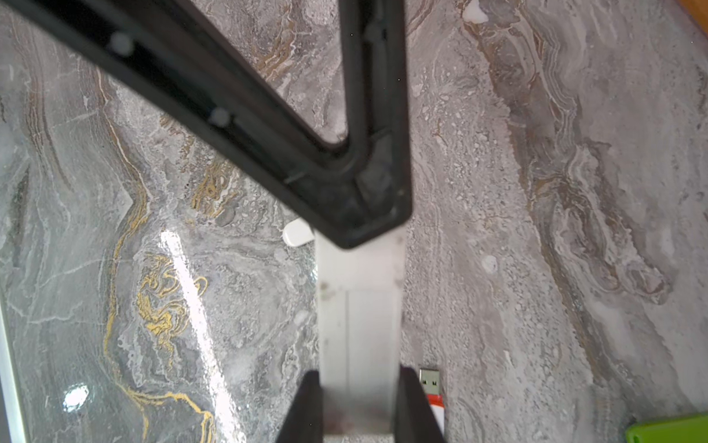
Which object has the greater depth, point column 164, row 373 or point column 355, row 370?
Point column 164, row 373.

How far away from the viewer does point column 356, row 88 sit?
2.3 inches from the camera.

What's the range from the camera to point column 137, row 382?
Somewhere near 10.4 inches.

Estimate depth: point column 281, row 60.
Point column 281, row 60 sits about 11.3 inches away.

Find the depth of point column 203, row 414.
Point column 203, row 414 sits about 10.2 inches away.

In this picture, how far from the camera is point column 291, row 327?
Around 10.3 inches.

